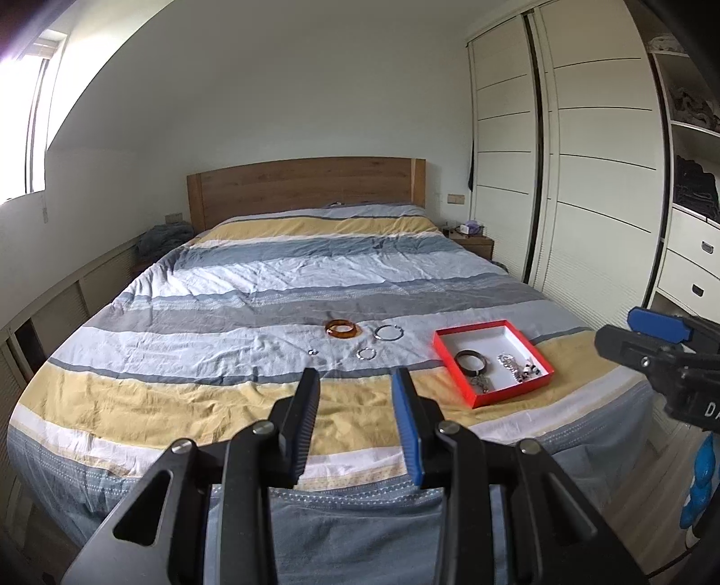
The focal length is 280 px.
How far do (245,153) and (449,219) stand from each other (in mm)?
1768

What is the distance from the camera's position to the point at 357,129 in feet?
5.938

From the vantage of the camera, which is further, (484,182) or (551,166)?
(484,182)

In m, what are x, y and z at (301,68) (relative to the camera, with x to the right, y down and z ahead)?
(-0.423, -1.807, 1.529)

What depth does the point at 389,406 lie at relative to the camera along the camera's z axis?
449 mm

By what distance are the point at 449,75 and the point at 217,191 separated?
2.158m

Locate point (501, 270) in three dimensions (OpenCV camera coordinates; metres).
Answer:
(0.615, -0.139, 1.054)

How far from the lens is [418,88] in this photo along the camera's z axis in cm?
171.0

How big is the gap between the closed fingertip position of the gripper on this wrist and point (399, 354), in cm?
46.6

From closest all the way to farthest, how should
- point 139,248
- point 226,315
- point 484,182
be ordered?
point 226,315 → point 139,248 → point 484,182

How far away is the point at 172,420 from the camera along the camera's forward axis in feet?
1.252

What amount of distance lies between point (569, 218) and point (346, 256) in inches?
51.24

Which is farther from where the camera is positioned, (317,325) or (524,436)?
(317,325)

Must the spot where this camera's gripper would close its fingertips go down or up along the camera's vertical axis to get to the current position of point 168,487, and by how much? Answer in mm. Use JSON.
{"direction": "down", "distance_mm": 17}

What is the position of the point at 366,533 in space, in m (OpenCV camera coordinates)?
(0.012, 0.267, 0.237)

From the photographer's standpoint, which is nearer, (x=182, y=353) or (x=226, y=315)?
(x=182, y=353)

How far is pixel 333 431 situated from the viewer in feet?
1.296

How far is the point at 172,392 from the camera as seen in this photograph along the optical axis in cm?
43.9

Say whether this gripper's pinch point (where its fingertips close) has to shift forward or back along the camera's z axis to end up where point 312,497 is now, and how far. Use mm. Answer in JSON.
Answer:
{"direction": "forward", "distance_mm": 150}

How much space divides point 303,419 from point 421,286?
33.61 inches

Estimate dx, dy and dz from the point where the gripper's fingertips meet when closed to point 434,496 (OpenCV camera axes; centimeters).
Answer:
(10.3, 21.9, 15.6)

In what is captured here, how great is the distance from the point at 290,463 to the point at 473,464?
0.051 metres

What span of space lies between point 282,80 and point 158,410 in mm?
2229

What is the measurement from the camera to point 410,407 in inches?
3.54

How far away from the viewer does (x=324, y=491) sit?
297mm

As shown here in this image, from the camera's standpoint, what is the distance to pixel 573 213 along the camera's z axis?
1144 mm

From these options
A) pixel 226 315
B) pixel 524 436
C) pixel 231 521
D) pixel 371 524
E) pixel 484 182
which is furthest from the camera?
pixel 484 182
